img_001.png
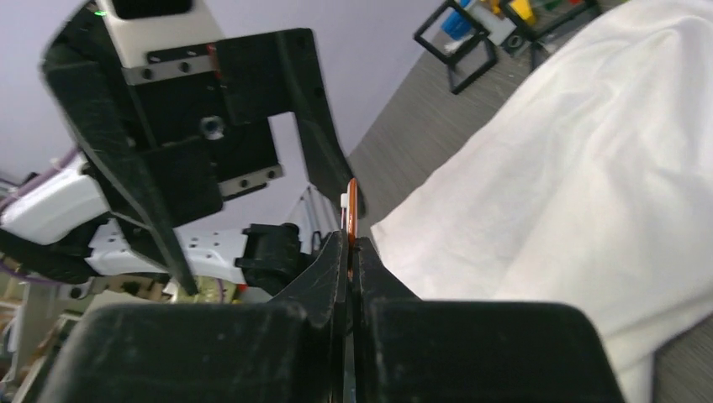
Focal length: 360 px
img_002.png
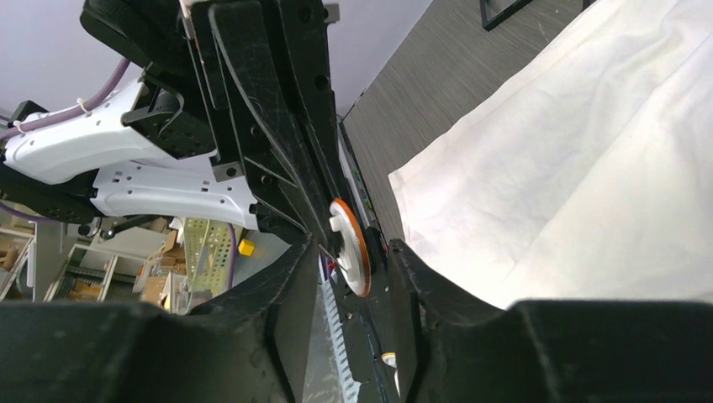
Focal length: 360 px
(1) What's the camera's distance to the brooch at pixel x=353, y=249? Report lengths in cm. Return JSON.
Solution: {"value_cm": 14.8}
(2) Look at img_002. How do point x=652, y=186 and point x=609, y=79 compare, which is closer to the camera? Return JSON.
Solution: {"value": "point x=652, y=186"}
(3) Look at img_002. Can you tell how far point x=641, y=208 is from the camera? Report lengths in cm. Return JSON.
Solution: {"value_cm": 24.4}
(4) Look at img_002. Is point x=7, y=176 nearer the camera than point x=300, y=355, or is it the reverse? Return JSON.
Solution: {"value": "point x=300, y=355"}
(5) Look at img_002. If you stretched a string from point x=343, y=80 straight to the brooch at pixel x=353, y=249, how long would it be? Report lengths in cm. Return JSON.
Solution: {"value_cm": 62.6}
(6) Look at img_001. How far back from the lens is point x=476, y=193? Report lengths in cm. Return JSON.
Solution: {"value_cm": 39.5}
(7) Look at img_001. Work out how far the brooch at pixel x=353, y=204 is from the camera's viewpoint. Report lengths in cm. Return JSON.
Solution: {"value_cm": 14.7}
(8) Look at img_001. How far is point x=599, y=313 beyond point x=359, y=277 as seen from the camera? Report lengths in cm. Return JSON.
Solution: {"value_cm": 14.2}
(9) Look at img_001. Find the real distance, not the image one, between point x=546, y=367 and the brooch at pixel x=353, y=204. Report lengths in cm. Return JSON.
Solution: {"value_cm": 11.8}
